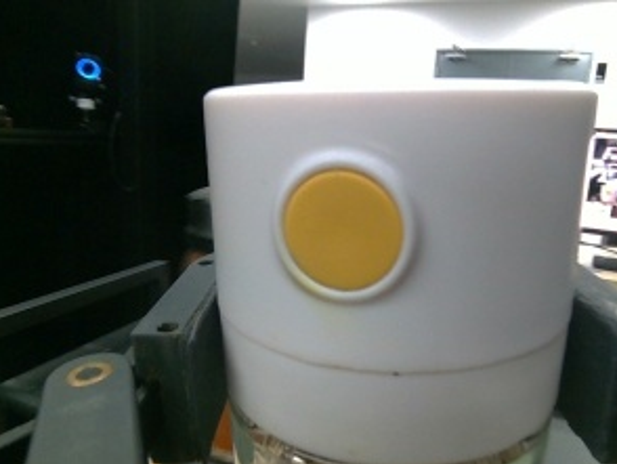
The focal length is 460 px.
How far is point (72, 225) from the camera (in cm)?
137.5
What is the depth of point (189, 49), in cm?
144.3
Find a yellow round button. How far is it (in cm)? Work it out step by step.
Location: (343, 229)
Edge pixels: (299, 185), (388, 274)
Apparent size = sqrt((388 - 299)^2 + (274 - 185)^2) = 126 px
Physical size ≈ 1.6 cm
Distance = focal length * physical size / apparent size = 460 * 1.6 / 126 = 5.8 cm
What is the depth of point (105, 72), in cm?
135.9
